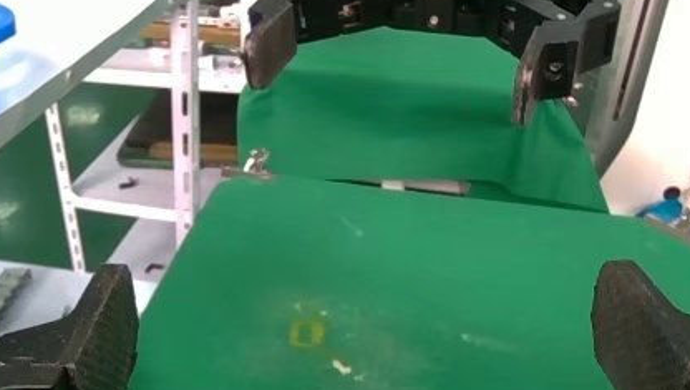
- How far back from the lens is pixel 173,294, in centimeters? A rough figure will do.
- 71 centimeters or so.
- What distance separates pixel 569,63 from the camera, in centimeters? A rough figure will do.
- Close to 27 centimeters.
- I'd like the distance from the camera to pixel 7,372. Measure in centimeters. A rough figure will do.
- Estimated at 11 centimeters.
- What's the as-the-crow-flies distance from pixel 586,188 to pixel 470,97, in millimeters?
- Just about 258 millimeters.
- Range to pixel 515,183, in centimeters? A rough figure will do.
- Pixel 515,183 sits about 136 centimeters away.
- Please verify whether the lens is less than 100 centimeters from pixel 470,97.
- nope
